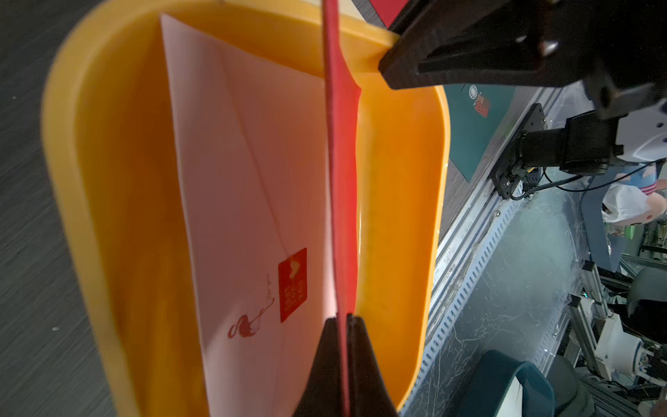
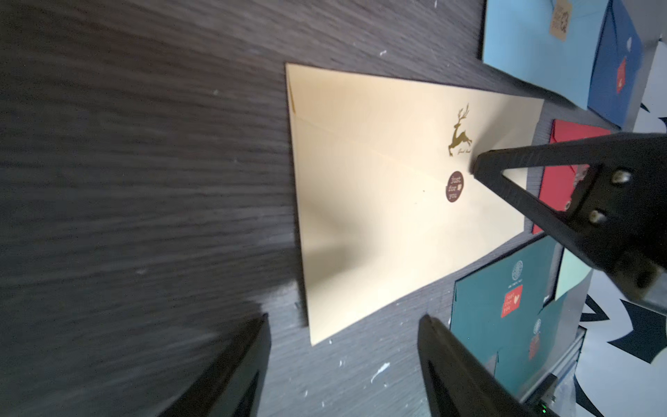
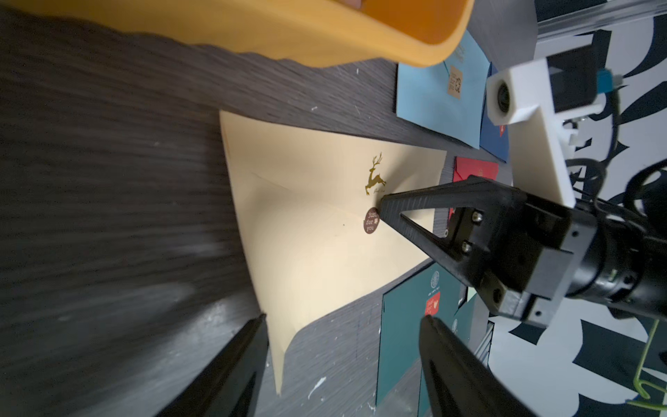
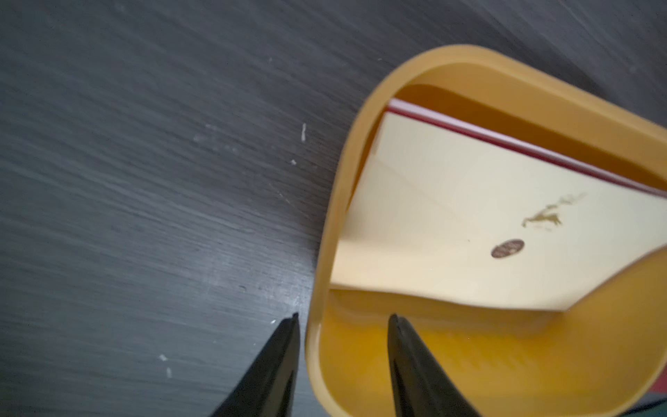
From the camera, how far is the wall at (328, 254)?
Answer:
~85 millimeters
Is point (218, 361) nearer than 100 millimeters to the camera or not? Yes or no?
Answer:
No
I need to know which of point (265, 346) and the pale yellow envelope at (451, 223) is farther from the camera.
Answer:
The pale yellow envelope at (451, 223)
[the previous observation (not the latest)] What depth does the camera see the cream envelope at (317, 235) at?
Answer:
~136 millimeters
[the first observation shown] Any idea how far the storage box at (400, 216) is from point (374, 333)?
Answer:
~104 millimeters
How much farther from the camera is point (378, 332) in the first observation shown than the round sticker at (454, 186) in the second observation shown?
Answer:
64 millimeters
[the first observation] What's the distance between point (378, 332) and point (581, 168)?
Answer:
~384 millimeters
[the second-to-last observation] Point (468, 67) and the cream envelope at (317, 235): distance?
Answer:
~267 millimeters
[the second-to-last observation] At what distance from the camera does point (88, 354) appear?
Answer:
~75 millimeters
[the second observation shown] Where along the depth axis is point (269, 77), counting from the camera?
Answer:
~80 millimeters
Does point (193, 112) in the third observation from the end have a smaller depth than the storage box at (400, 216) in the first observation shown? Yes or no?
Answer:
Yes
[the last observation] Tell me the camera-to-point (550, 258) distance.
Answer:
~159 millimeters
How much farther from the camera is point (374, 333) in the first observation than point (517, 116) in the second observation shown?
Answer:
37 millimeters
